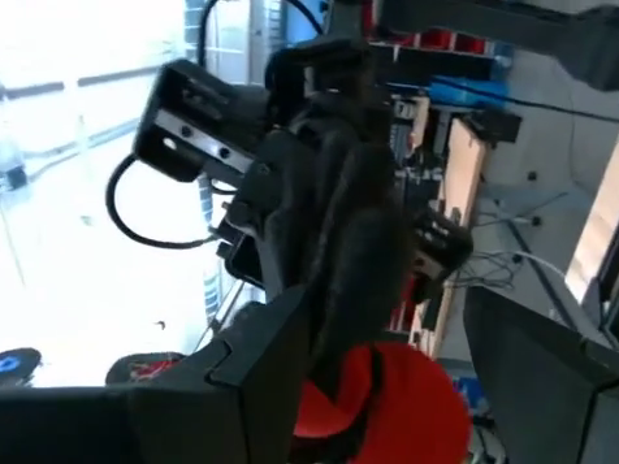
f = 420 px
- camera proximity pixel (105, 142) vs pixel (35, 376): pixel (35, 376)
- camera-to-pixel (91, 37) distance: 293 cm
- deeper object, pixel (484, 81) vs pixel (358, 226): pixel (484, 81)
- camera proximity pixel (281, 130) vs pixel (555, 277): pixel (281, 130)
